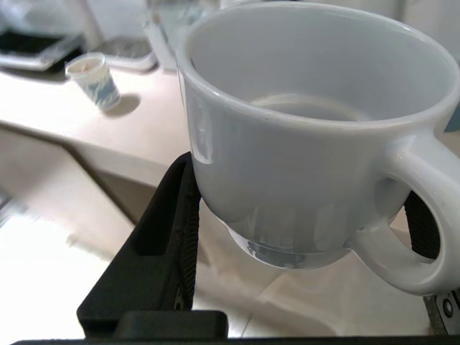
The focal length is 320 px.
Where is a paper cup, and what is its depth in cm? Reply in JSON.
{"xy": [93, 80], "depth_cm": 59.6}
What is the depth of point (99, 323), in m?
0.063
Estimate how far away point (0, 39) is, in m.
0.849
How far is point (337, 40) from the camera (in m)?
0.124
